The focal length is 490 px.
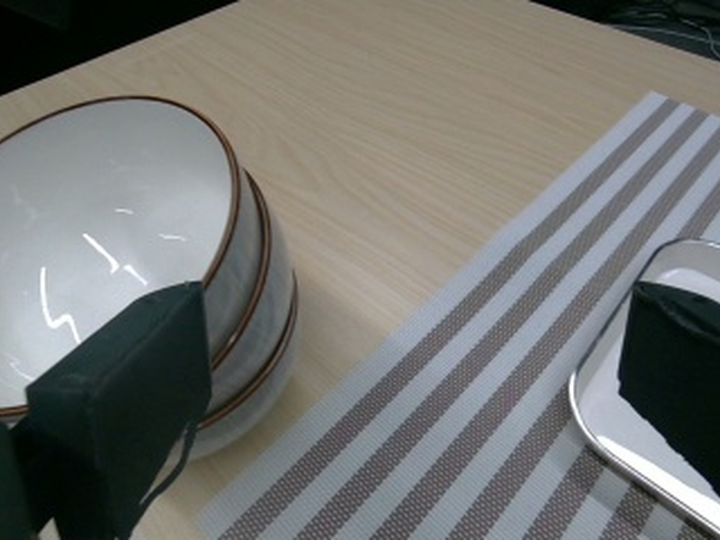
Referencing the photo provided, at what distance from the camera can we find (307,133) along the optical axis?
380 millimetres

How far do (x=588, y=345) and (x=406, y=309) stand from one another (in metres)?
0.097

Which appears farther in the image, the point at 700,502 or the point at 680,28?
the point at 680,28

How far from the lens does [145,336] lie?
70 mm

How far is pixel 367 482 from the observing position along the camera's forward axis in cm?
21.4

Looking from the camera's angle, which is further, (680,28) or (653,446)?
(680,28)

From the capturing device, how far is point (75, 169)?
0.189 metres

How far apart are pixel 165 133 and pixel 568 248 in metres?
0.231

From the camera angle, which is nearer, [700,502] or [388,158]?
[700,502]

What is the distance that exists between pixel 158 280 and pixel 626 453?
215 mm

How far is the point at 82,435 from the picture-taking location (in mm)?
60

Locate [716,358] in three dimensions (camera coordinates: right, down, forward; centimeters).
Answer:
(5.3, 1.3, 7.0)

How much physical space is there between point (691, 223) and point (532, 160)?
0.360 feet

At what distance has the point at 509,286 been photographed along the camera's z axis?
0.278 metres

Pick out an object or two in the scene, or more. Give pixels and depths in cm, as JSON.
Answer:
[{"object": "top bowl", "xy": [66, 244], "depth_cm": 19.3}]

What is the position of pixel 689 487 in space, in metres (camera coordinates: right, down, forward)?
(0.142, 0.093, 0.205)

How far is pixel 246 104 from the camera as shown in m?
0.409

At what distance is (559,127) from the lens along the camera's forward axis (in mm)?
374
